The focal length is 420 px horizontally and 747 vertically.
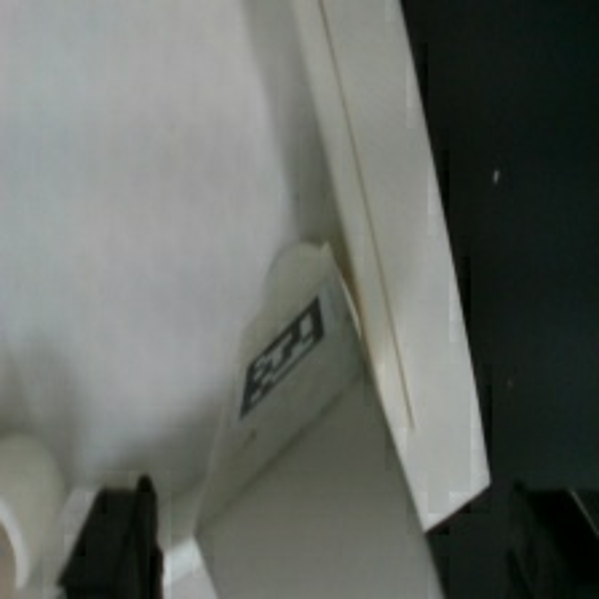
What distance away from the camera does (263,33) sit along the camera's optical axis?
0.14 m

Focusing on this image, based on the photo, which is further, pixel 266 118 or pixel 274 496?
pixel 266 118

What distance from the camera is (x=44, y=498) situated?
147 mm

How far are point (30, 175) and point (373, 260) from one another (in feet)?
0.38

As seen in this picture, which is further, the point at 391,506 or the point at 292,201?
the point at 292,201

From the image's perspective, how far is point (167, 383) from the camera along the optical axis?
0.505ft

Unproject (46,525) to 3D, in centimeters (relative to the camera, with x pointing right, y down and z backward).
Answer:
(-8.8, 4.5, -14.6)

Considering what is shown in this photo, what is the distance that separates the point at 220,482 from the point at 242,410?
1.6 cm

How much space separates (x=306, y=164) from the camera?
0.480ft

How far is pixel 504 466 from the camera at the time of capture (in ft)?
0.54

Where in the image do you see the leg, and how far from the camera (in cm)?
[290, 362], 8.6 cm

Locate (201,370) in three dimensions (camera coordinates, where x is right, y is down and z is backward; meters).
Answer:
(-0.037, 0.016, -0.154)

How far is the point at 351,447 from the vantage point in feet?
0.21

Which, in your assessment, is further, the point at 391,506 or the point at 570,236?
the point at 570,236

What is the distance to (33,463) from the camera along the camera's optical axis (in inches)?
5.88

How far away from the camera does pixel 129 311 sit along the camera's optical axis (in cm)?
15.1

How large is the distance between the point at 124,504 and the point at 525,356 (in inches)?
5.66

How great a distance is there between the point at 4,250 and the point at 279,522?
133mm
